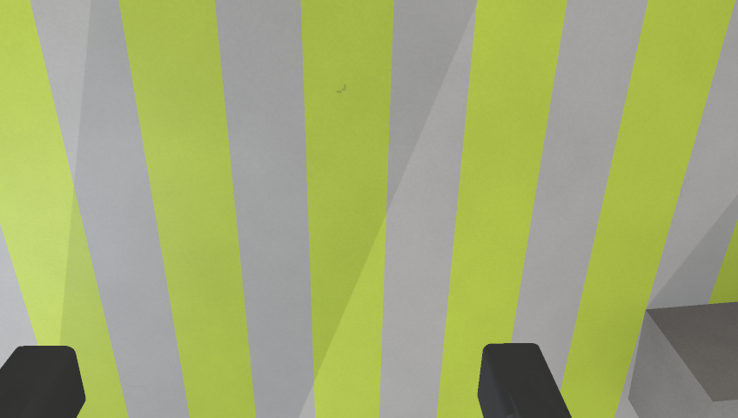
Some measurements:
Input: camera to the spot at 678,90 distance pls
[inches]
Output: 7 inches
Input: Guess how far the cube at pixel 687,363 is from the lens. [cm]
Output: 18 centimeters
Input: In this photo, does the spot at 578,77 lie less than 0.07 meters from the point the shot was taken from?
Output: no
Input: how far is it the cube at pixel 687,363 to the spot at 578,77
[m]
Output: 0.09 meters
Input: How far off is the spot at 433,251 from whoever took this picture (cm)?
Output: 19 centimeters
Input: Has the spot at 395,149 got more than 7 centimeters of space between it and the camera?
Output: yes
